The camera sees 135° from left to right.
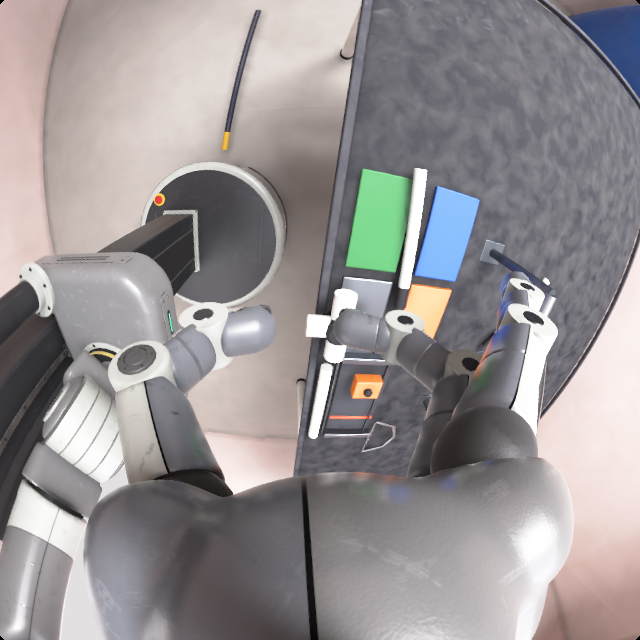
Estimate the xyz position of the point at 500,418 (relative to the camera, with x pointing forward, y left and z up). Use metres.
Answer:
(0.044, -0.036, -0.020)

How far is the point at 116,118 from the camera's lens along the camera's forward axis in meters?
0.764

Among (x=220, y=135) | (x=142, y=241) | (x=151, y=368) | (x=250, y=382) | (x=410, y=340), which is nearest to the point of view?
(x=151, y=368)

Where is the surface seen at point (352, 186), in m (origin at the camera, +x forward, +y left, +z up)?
(0.416, -0.055, 0.225)

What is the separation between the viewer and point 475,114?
0.335 m

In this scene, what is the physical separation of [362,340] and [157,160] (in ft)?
4.341

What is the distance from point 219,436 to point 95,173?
203.1cm

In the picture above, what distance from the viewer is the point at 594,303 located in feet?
1.942

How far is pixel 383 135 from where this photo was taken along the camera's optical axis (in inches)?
14.48

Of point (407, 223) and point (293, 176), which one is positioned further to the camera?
point (293, 176)

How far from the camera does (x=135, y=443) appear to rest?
6.1 centimetres

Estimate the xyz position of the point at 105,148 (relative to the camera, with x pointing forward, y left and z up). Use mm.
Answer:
(834, 1044, 835)

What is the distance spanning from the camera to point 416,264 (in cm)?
49.5

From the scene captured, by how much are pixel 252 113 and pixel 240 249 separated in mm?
603

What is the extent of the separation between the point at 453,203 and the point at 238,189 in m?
0.703

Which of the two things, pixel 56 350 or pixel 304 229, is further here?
pixel 304 229

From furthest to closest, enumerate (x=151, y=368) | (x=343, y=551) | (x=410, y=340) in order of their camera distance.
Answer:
(x=410, y=340) → (x=151, y=368) → (x=343, y=551)

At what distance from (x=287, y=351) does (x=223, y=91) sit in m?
1.389

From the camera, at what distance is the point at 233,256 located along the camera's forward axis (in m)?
0.963

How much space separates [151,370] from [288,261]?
1217 mm

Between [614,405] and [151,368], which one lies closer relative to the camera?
[151,368]

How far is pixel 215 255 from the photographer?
0.954 metres

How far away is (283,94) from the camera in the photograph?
2.752 feet
